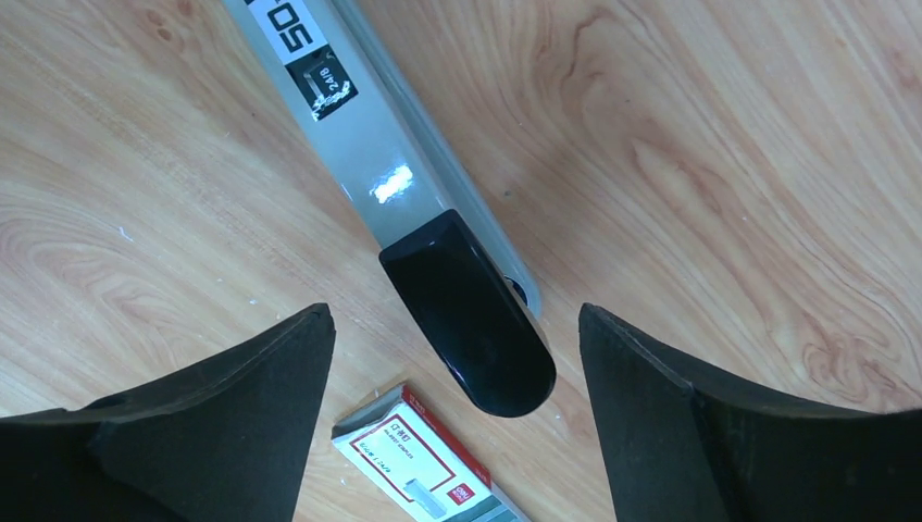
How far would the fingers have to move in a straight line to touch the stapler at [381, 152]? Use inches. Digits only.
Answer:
2.2
